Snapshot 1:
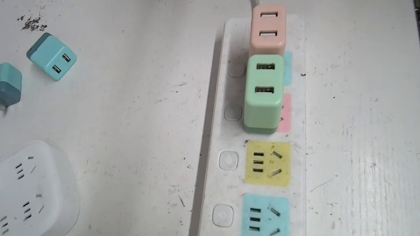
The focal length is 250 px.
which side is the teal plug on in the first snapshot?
left

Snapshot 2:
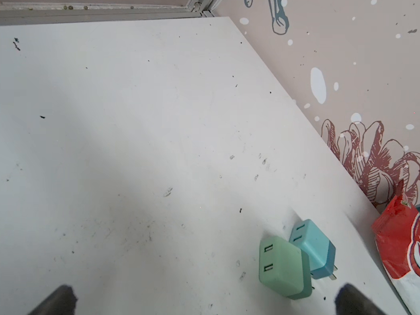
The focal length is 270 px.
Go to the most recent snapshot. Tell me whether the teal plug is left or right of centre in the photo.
right

